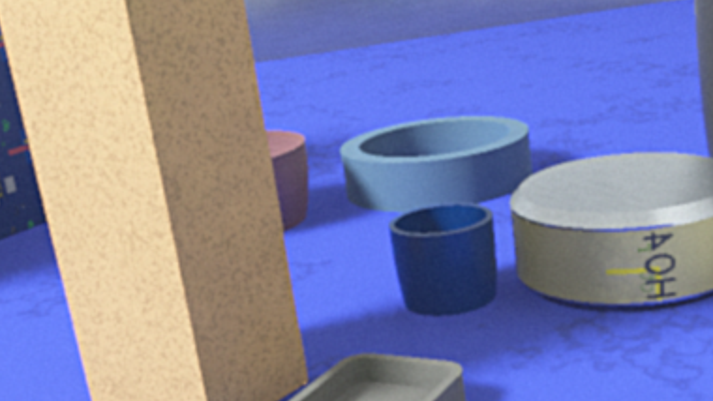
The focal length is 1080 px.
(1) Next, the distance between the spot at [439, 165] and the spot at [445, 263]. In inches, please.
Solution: 5.2 inches
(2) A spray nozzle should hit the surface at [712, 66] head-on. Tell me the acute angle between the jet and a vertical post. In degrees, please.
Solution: 88°
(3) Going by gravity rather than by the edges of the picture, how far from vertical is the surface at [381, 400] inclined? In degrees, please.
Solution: 90°
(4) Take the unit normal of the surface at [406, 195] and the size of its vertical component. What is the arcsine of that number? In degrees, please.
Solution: 0°
